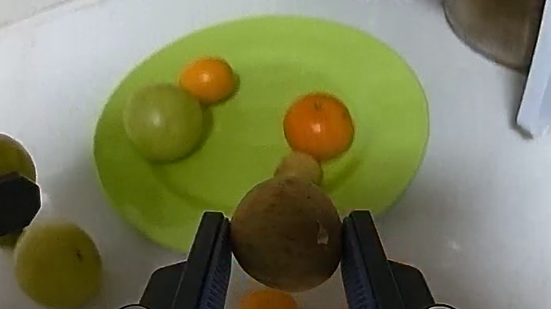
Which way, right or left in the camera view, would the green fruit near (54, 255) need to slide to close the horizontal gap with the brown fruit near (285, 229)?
right
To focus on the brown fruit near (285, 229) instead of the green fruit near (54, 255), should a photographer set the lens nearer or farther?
nearer
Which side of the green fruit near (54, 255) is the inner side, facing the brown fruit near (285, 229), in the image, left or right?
right
